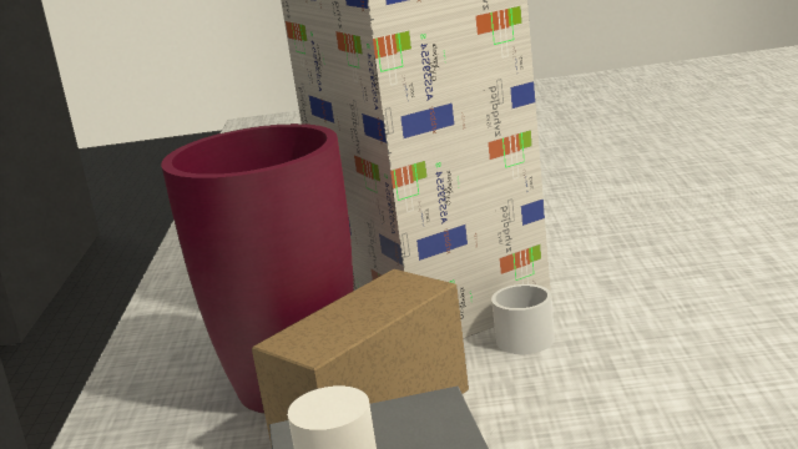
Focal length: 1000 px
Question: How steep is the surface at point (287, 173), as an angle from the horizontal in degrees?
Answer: about 89°

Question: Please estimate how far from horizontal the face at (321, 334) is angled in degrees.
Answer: about 0°

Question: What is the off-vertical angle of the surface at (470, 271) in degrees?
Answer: about 0°

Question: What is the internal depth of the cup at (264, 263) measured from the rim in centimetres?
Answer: about 13 cm

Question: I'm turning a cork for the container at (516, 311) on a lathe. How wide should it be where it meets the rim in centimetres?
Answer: about 3 cm

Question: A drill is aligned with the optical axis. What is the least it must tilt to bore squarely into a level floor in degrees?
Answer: about 70°

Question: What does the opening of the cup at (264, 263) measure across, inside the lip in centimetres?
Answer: about 8 cm

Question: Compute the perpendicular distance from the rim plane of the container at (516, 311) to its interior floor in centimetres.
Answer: about 2 cm

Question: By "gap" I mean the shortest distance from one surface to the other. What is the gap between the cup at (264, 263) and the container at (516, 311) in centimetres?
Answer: about 7 cm

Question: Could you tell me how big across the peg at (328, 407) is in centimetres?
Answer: about 3 cm

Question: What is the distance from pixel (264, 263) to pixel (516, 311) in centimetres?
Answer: about 14 cm

